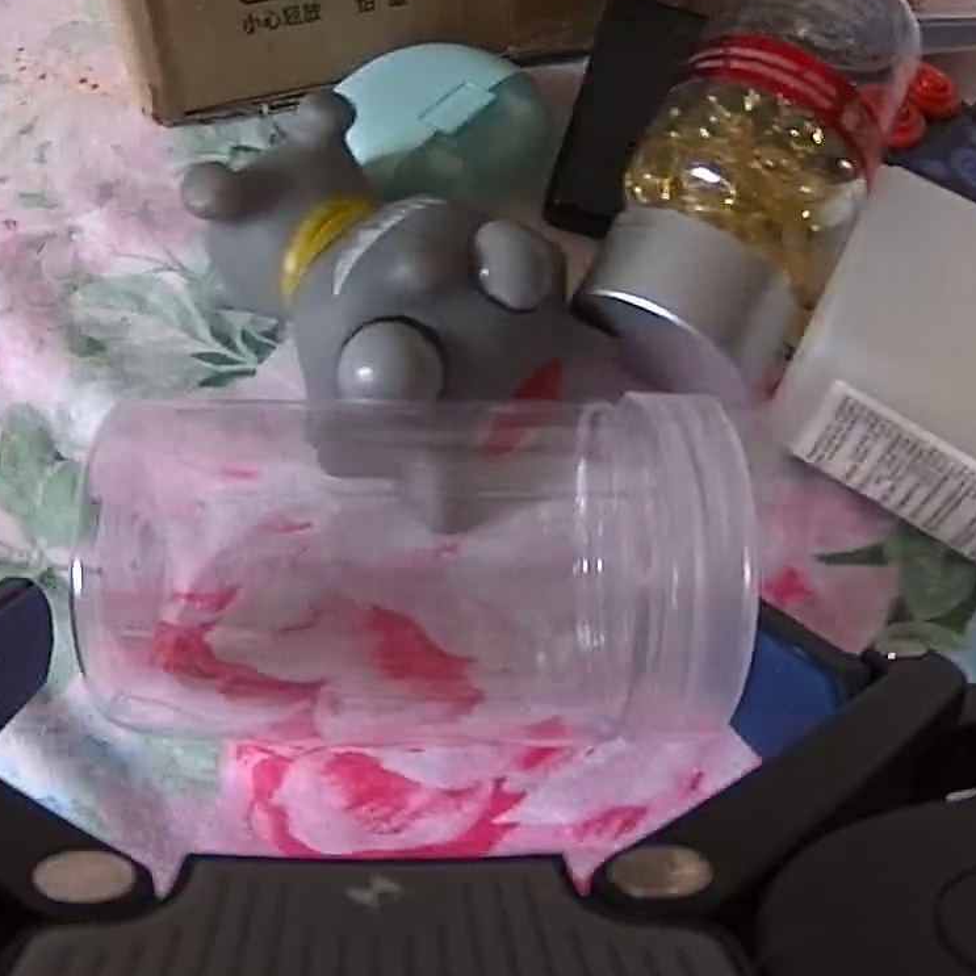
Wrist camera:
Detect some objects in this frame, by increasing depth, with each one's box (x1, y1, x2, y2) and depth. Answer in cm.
gray toy figurine: [181, 92, 574, 532], 15.9 cm
teal round case: [336, 42, 557, 205], 21.0 cm

